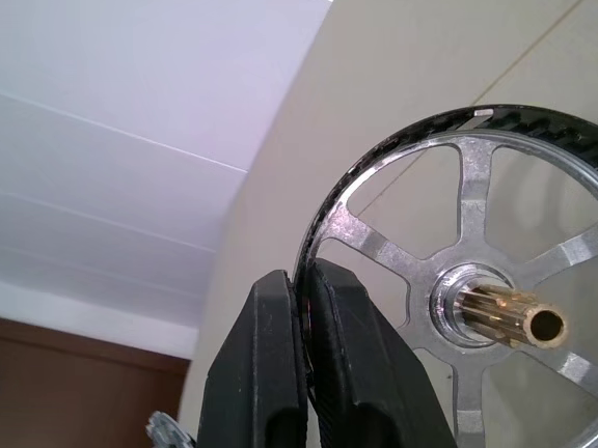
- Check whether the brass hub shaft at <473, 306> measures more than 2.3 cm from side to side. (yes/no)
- No.
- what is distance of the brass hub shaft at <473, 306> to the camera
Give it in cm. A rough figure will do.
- 9 cm.
